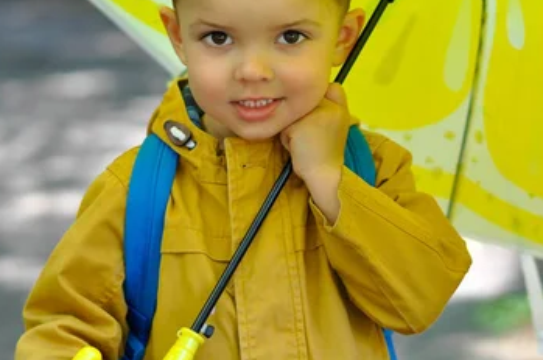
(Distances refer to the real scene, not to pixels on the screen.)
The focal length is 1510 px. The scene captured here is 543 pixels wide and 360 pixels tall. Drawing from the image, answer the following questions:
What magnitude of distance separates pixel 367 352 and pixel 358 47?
0.55 m

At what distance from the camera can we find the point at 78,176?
691cm

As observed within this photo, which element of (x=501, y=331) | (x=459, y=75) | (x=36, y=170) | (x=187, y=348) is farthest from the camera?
(x=36, y=170)

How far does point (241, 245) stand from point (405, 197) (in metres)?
0.32

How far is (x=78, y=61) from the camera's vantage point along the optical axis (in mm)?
9477

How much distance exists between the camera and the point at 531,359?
4.90 meters

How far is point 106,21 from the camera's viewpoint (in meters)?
11.0

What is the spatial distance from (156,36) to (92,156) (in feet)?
13.2

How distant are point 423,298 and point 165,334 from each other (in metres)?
0.43

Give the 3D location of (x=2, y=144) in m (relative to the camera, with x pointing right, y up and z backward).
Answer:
(-1.35, 0.18, -7.51)

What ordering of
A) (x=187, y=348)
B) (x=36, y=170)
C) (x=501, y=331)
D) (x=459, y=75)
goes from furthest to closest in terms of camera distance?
1. (x=36, y=170)
2. (x=501, y=331)
3. (x=459, y=75)
4. (x=187, y=348)

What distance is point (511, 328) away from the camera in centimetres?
521

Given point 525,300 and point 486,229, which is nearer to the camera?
point 486,229

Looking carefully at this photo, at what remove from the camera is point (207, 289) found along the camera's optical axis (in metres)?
2.43

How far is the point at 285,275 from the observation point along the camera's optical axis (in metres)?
2.44

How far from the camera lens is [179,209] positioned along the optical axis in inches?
96.2

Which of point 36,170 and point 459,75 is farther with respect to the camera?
point 36,170

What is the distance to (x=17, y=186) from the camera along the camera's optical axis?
6.79 metres

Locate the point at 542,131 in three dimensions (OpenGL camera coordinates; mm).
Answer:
(564, 100, -3140)

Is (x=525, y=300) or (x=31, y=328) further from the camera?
(x=525, y=300)

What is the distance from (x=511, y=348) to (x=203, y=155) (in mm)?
2776

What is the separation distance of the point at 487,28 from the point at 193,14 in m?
0.98

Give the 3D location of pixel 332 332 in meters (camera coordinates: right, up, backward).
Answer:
(0.10, -0.25, -2.45)
